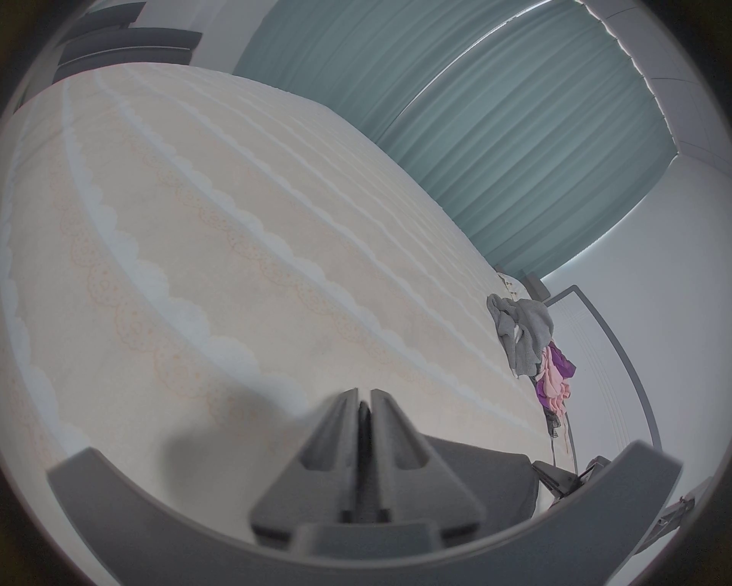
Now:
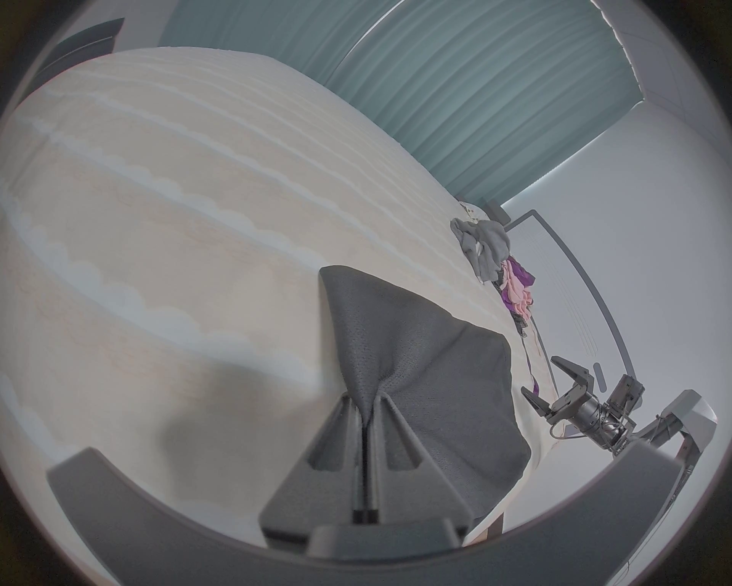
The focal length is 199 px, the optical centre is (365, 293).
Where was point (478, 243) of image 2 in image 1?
[517, 326]
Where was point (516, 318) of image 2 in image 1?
[549, 416]
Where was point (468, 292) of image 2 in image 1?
[498, 395]
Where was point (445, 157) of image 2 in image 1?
[487, 225]
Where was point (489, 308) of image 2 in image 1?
[520, 412]
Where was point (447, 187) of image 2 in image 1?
[486, 256]
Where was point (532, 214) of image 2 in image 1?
[573, 290]
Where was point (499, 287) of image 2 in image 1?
[535, 379]
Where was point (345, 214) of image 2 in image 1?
[334, 285]
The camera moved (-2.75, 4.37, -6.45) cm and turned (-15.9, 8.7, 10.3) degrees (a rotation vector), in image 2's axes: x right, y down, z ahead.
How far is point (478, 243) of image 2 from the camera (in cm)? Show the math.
Same point in image 1: (517, 326)
Lens distortion: too large to triangulate
Depth ≈ 49.1 cm
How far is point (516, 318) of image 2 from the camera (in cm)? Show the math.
Same point in image 1: (549, 416)
Lens distortion: too large to triangulate
Depth ≈ 58.4 cm
